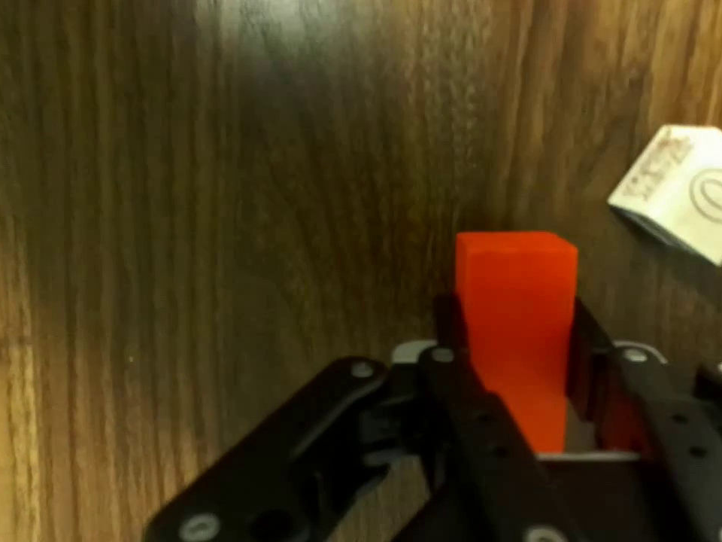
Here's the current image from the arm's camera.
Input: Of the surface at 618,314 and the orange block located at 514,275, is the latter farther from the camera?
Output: no
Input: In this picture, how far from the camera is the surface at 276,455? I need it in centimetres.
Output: ~9.5 centimetres
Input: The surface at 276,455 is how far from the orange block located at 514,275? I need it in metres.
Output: ~0.082 metres
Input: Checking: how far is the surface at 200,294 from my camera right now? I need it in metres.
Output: ~0.188 metres
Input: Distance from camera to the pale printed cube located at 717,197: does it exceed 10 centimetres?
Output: yes
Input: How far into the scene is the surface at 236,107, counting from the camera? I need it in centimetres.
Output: ~17.3 centimetres
